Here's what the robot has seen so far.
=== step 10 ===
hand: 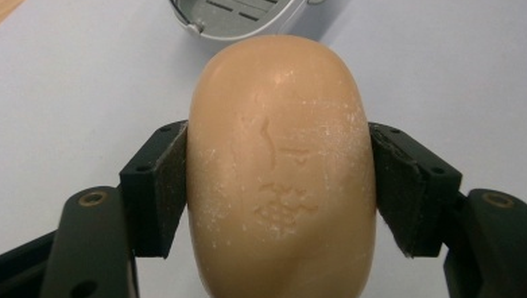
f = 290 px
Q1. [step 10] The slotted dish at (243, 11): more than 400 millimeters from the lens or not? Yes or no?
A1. No

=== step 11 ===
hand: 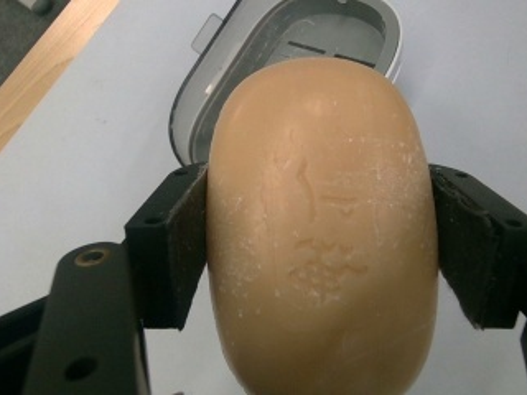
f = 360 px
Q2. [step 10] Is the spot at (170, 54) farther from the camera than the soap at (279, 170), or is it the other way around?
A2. The spot at (170, 54) lies farther out.

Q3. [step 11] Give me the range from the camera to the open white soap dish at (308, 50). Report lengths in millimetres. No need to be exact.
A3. Approximately 185 millimeters.

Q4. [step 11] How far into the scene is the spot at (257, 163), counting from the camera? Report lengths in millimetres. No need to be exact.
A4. I'd say 84 millimeters.

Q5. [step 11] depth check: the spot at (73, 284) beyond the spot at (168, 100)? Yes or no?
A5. No

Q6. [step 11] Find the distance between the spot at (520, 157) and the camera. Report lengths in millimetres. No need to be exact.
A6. 186 millimeters from the camera.

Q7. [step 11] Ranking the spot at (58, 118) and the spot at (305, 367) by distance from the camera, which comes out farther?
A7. the spot at (58, 118)

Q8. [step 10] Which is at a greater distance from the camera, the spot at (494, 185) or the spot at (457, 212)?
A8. the spot at (494, 185)

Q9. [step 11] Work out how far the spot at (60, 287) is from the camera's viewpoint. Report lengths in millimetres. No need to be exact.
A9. About 67 millimeters.

